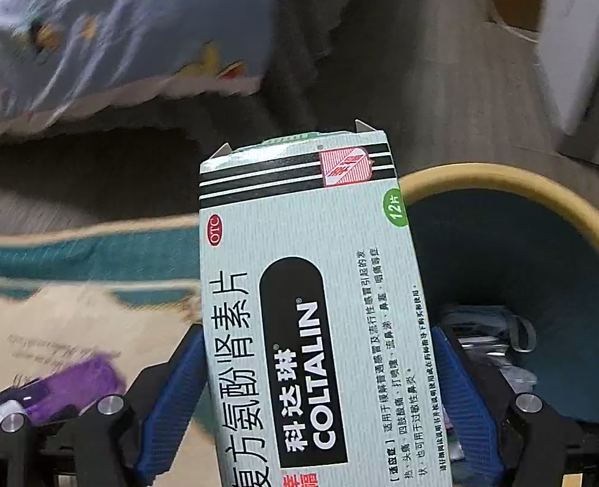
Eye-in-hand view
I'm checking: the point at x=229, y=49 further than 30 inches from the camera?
nope
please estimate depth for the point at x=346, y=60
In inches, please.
33.8 inches
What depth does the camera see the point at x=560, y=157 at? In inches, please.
23.2 inches
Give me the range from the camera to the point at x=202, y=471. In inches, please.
8.2 inches
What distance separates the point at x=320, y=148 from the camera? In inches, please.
5.0 inches
